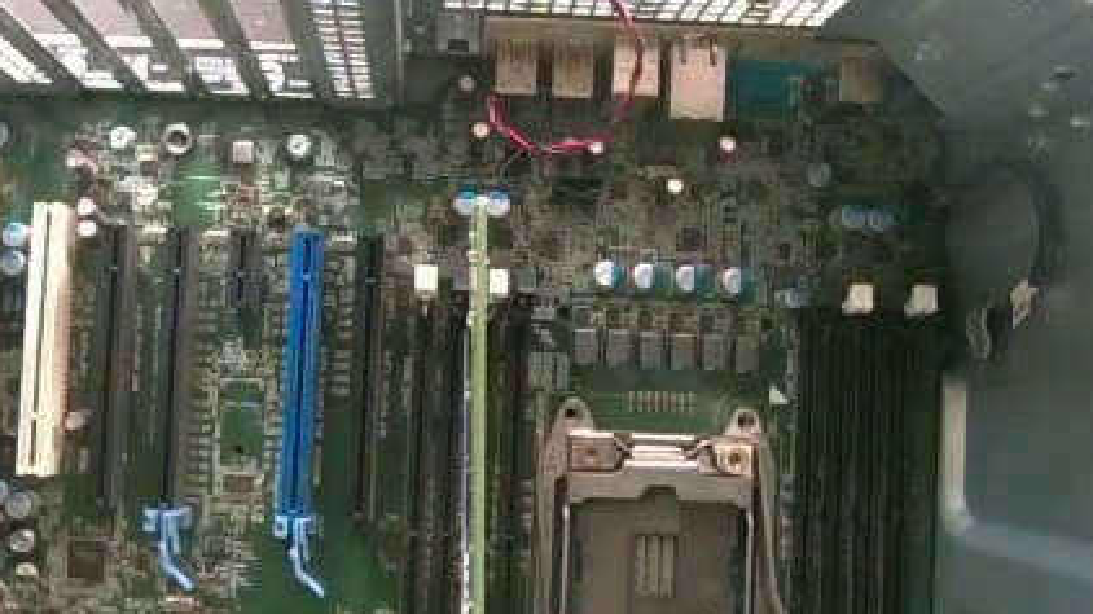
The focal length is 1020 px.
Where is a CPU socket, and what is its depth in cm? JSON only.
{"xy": [653, 589], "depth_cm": 32.4}
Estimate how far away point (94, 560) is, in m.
0.327
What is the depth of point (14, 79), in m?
0.320
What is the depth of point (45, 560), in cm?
32.7
